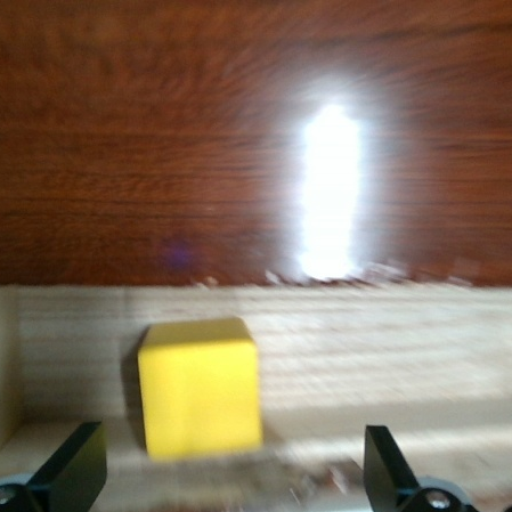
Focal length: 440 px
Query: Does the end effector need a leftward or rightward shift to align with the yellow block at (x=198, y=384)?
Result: left
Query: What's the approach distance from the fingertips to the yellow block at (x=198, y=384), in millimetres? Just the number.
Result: 26
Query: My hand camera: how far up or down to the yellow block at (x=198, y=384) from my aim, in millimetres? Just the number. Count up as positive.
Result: +10
